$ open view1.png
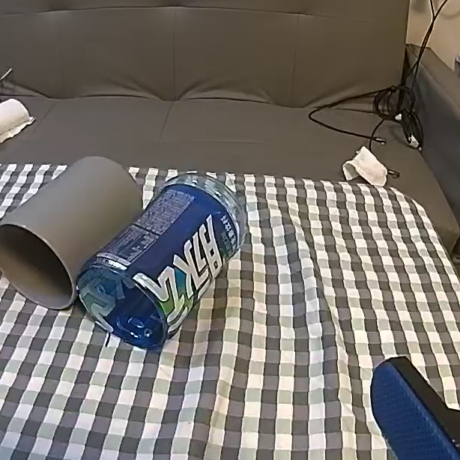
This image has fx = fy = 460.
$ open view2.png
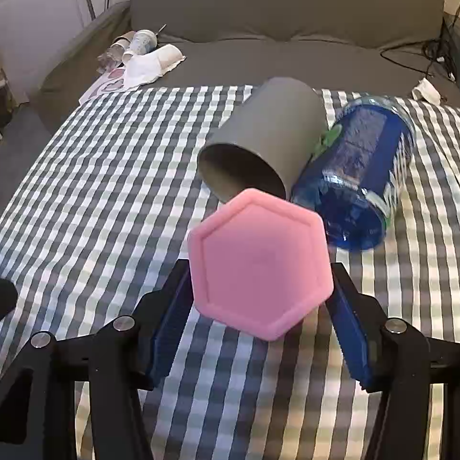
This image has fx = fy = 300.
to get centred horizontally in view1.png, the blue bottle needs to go right.
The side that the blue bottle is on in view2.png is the right.
